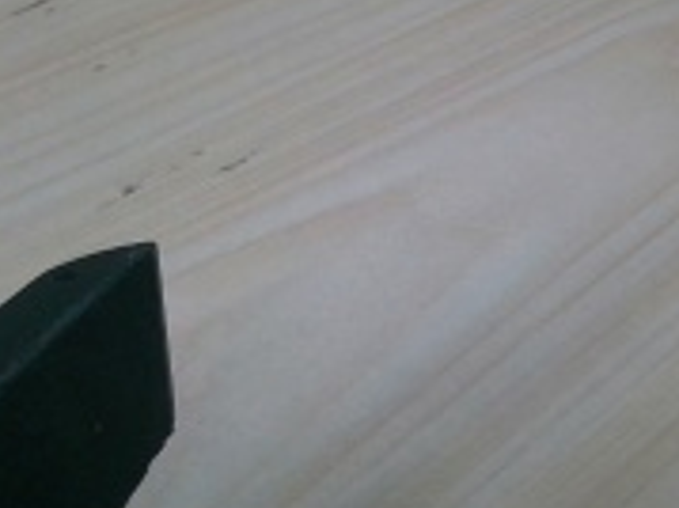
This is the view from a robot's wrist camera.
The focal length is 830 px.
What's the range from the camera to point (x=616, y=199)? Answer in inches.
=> 6.0
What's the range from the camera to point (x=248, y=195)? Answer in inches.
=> 6.3
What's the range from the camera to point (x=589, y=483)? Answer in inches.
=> 4.9
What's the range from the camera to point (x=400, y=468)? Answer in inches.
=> 5.1
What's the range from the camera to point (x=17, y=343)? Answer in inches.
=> 2.9
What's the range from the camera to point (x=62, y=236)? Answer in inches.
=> 6.2
